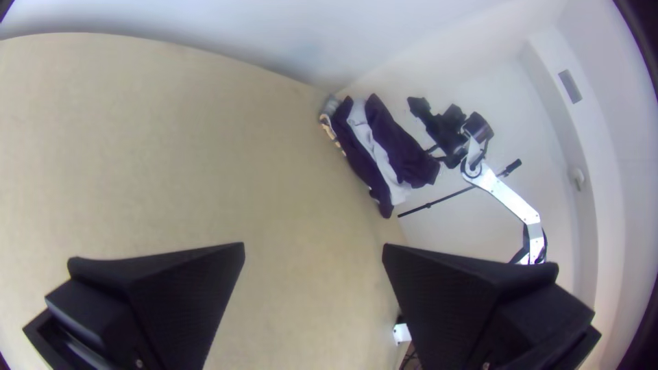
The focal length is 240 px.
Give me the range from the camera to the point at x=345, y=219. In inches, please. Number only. 18.7
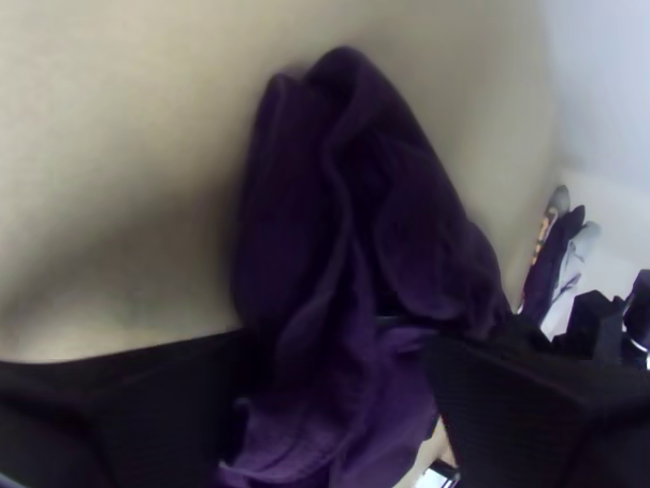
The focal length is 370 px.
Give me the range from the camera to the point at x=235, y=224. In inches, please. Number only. 3.9
